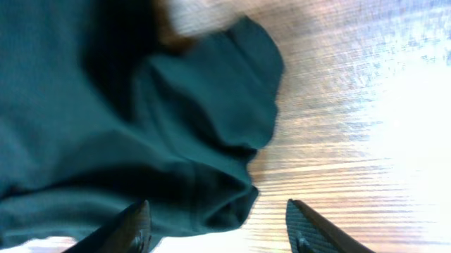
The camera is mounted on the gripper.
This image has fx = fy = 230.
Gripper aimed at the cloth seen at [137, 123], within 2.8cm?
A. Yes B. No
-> B
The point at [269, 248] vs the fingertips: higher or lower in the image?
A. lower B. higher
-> A
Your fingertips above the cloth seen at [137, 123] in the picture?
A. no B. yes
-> A
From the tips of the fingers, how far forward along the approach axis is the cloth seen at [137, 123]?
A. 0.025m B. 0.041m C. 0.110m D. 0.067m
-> D
